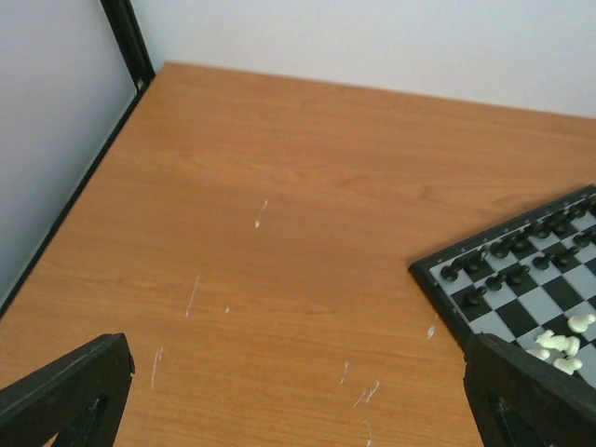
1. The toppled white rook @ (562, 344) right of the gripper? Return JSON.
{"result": true}
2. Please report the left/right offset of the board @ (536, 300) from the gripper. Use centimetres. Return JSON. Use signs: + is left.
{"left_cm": -24.4}
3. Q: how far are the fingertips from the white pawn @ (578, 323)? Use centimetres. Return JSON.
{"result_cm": 38.1}
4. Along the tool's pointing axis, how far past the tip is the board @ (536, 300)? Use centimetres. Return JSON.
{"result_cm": 23.1}
